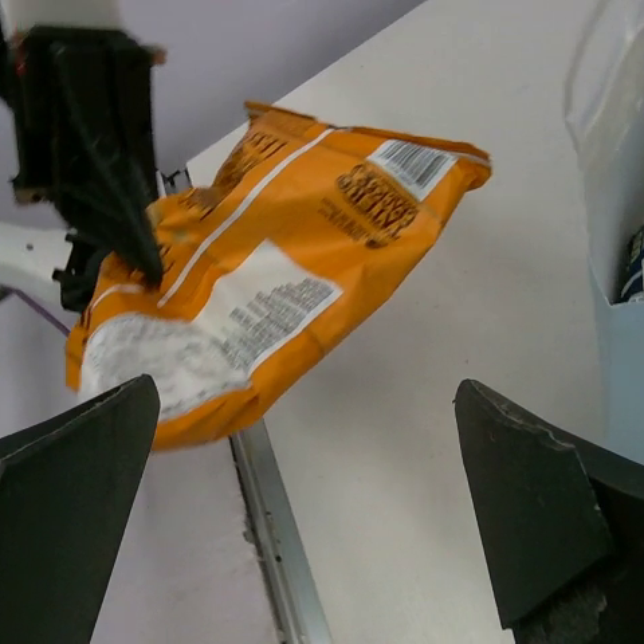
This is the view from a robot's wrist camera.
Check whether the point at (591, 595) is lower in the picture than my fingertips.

Yes

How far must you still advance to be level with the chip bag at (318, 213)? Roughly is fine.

6 in

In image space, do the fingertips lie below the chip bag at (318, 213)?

Yes

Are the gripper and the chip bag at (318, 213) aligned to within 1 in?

No

